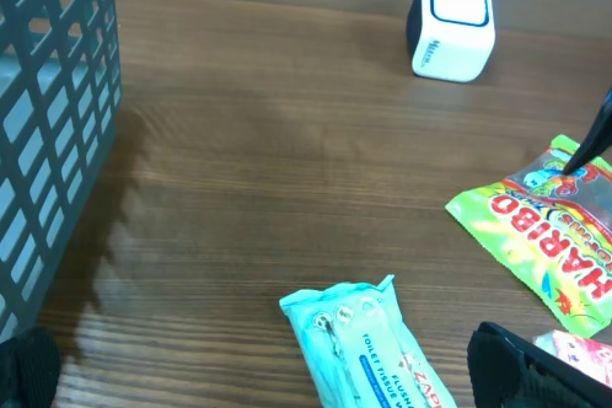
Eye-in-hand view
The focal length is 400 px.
The candy bag near (565, 227) closer than 0.8 m to the fingertips?
A) Yes B) No
A)

